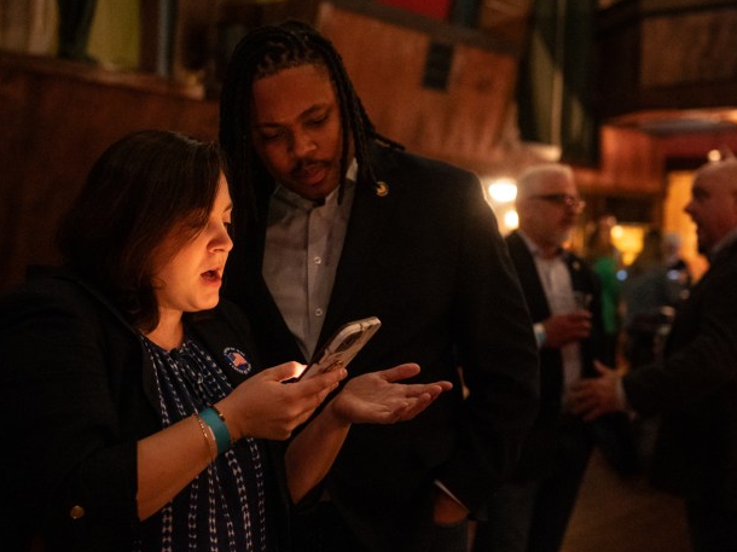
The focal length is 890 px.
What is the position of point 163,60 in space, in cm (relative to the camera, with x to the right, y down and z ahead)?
(-156, -164, 677)

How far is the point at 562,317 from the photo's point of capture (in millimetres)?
2730

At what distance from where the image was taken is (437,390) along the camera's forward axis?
1.36 metres

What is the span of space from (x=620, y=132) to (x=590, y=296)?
869cm

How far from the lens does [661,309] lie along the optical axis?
6497 millimetres

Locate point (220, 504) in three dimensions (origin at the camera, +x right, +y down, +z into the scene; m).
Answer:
(-0.22, 0.33, 1.30)

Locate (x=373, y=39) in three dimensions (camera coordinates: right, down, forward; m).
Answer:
(0.04, -1.86, 6.97)

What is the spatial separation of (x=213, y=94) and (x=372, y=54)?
136cm

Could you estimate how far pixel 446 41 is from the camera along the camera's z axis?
754 cm

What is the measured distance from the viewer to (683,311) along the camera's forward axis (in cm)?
273

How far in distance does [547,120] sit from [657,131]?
2465 millimetres

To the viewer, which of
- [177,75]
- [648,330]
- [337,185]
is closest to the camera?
[337,185]

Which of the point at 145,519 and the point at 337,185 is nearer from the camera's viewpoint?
the point at 145,519

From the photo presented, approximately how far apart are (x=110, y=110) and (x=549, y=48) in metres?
5.94

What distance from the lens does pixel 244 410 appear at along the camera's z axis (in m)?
1.19

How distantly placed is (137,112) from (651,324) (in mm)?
3623

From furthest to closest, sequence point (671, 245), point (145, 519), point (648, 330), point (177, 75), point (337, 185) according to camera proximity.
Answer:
point (671, 245) → point (177, 75) → point (648, 330) → point (337, 185) → point (145, 519)

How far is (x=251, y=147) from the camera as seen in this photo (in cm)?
178

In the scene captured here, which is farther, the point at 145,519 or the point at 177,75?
the point at 177,75

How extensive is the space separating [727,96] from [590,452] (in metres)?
7.18

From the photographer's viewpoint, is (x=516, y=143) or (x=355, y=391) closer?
(x=355, y=391)

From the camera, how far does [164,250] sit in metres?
1.26

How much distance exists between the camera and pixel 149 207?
4.04ft
